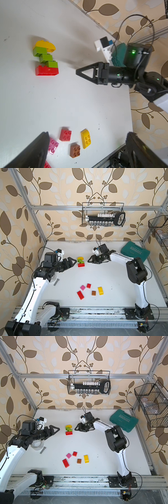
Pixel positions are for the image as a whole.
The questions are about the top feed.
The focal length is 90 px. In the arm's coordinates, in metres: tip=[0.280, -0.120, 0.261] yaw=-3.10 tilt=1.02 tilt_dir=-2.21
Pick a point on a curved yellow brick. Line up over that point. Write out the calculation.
Curved yellow brick: pixel (46, 45)
Going straight down, the gripper lands at: (25, 120)
Gap right in the image ≈ 0.021 m
Gap up in the image ≈ 0.217 m
Image right, in the arm's axes = (cos(yaw), sin(yaw)) = (cos(-3.10), sin(-3.10)) = (-0.999, -0.042)
Image up, in the arm's axes = (-sin(yaw), cos(yaw)) = (0.042, -0.999)
Move = gap right × image right + gap up × image up = 0.021 × (-0.999, -0.042) + 0.217 × (0.042, -0.999) = (-0.012, -0.218) m
Goal = tip + move = (0.280, -0.120) + (-0.012, -0.218) = (0.268, -0.338) m
Distance to move = √((-0.012)² + (-0.218)²) = 0.218 m
Lined up before the move (within 0.02 m)? 0.218 ≥ 0.02, so no
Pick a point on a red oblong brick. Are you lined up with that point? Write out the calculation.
Red oblong brick: pixel (47, 71)
Going straight down, the gripper lands at: (25, 120)
Gap right in the image ≈ 0.033 m
Gap up in the image ≈ 0.137 m
Image right, in the arm's axes = (cos(yaw), sin(yaw)) = (cos(-3.10), sin(-3.10)) = (-0.999, -0.042)
Image up, in the arm's axes = (-sin(yaw), cos(yaw)) = (0.042, -0.999)
Move = gap right × image right + gap up × image up = 0.033 × (-0.999, -0.042) + 0.137 × (0.042, -0.999) = (-0.027, -0.138) m
Goal = tip + move = (0.280, -0.120) + (-0.027, -0.138) = (0.253, -0.258) m
Distance to move = √((-0.027)² + (-0.138)²) = 0.141 m
Lined up (within 0.02 m)? 0.141 ≥ 0.02, so no
